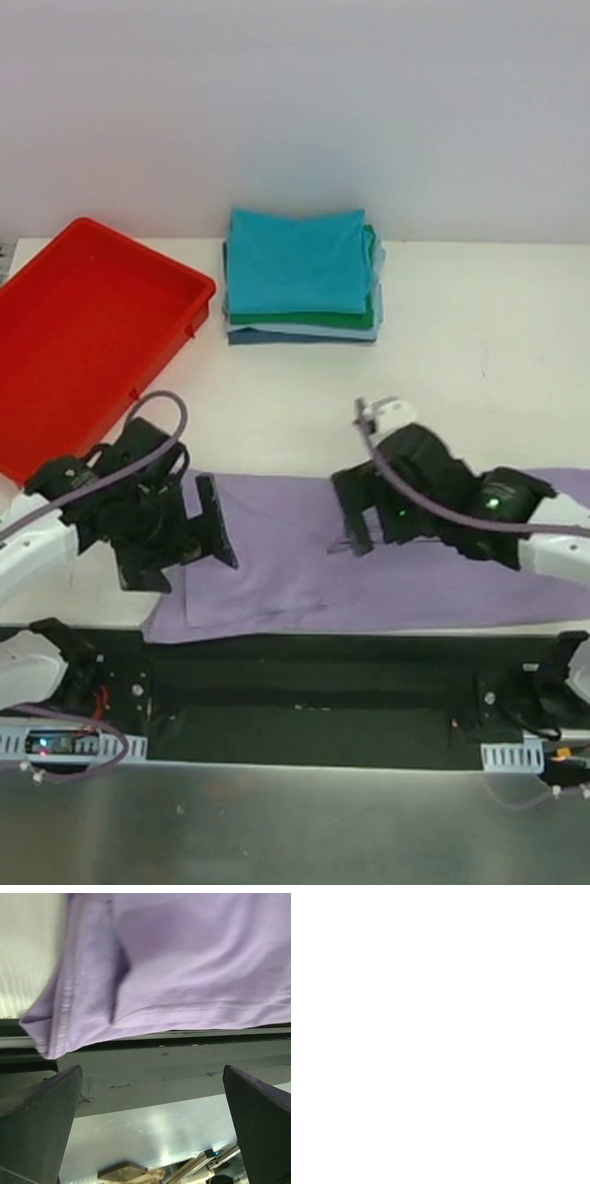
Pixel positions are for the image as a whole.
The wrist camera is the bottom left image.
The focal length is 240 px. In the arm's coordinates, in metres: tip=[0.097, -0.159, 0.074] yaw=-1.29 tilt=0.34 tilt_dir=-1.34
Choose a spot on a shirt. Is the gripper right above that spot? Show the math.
Shirt: pixel (202, 966)
Where the gripper would land: (128, 1010)
Error right in the picture ≈ 0.058 m
Error up in the picture ≈ 0.027 m
Picture right, in the arm's axes = (cos(yaw), sin(yaw)) = (cos(-1.29), sin(-1.29)) = (0.277, -0.961)
Picture up, in the arm's axes = (-sin(yaw), cos(yaw)) = (0.961, 0.277)
Move = error right * picture right + error up * picture up = 0.058 * (0.277, -0.961) + 0.027 * (0.961, 0.277) = (0.042, -0.048) m
Goal = tip + move = (0.097, -0.159) + (0.042, -0.048) = (0.139, -0.207) m
Distance to move = sqrt(0.042^2 + (-0.048)^2) = 0.064 m
Lined up (within 0.02 m)? 0.064 >= 0.02, so no
